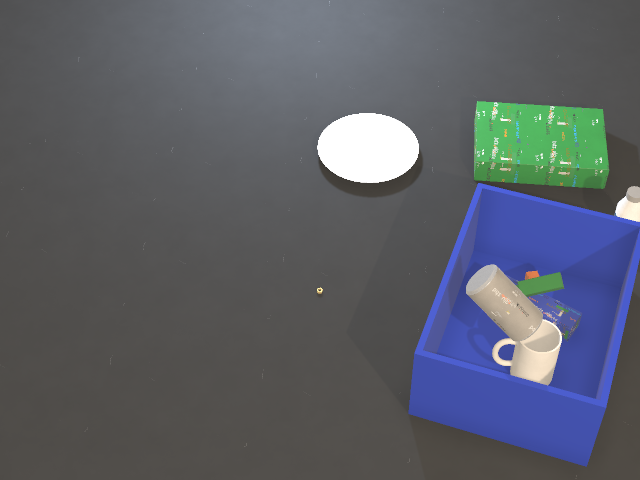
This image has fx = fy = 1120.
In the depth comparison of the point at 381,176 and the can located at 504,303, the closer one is the can located at 504,303.
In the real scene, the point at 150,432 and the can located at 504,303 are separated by 2.0 ft, point to point.
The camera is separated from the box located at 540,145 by 7.4 ft.
